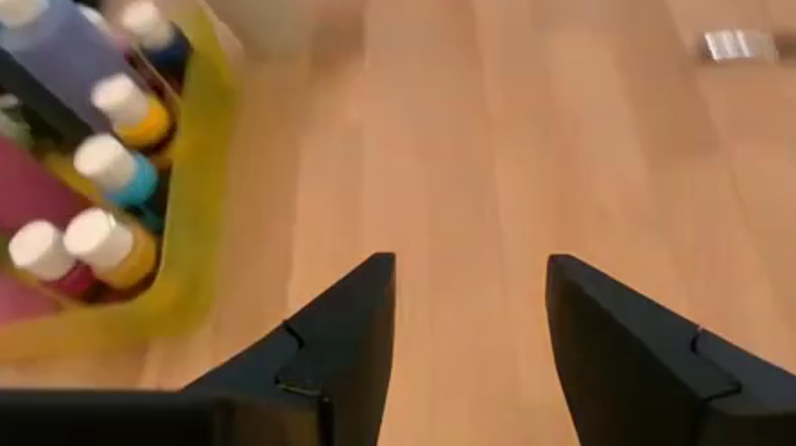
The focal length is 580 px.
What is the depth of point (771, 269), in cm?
31.4
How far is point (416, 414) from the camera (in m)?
0.316
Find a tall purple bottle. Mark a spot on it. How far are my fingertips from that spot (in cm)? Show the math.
Where the fingertips would meet: pixel (469, 279), depth ≈ 11.0 cm
Tall purple bottle: pixel (49, 36), depth ≈ 34.9 cm
Ahead = object depth − fingertip depth = 34.9 − 11.0 = 23.9 cm
Right of the fingertips ≈ -23.3 cm
Down from the fingertips ≈ -10.5 cm
Distance = √(ahead² + right² + down²) = √(23.9² + (-23.3)² + (-10.5)²) = 35.0 cm
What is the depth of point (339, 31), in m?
0.497
